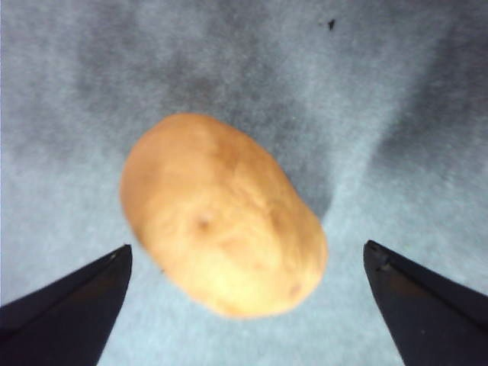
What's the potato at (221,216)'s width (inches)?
around 2.3 inches
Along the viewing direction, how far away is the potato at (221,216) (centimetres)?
around 11.3 centimetres
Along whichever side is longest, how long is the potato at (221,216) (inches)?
around 3.4 inches
